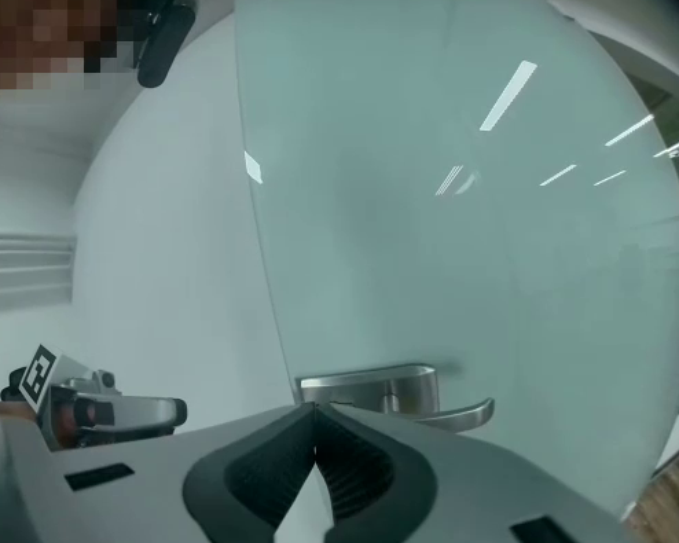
In camera coordinates, the lock plate at (373, 391) has a depth of 0.224 m.
The actual distance between the spot at pixel (226, 465) and the lock plate at (373, 391) is close to 0.219 m.
Going straight from the spot at pixel (408, 382) to the spot at pixel (429, 307) covers 0.097 m.
Of the spot at pixel (408, 382) and the spot at pixel (466, 413), the shallower in depth is the spot at pixel (466, 413).
The image puts the spot at pixel (265, 428) at a depth of 0.063 m.
Of the spot at pixel (226, 465) and the spot at pixel (435, 435), the shallower in depth is the spot at pixel (226, 465).
Comparing the spot at pixel (309, 411) and the spot at pixel (429, 307), the more distant object is the spot at pixel (429, 307).
